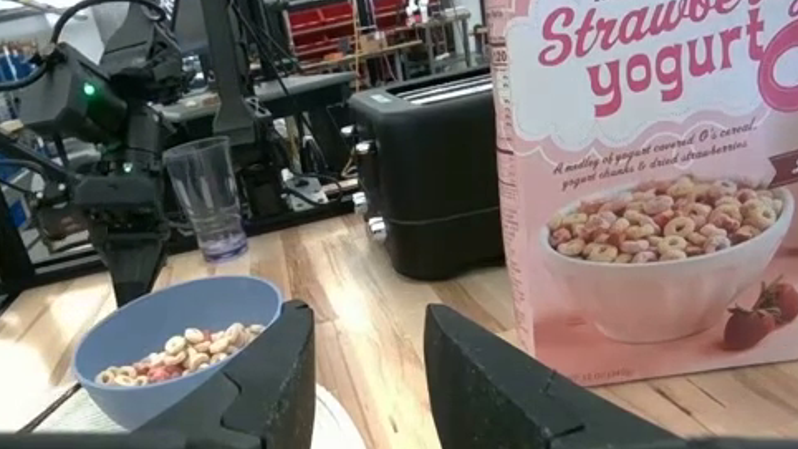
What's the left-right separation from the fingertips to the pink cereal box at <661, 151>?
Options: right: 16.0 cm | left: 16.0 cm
right: 16.0 cm
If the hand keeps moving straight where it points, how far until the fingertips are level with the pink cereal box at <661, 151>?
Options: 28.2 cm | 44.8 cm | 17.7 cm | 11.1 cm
17.7 cm
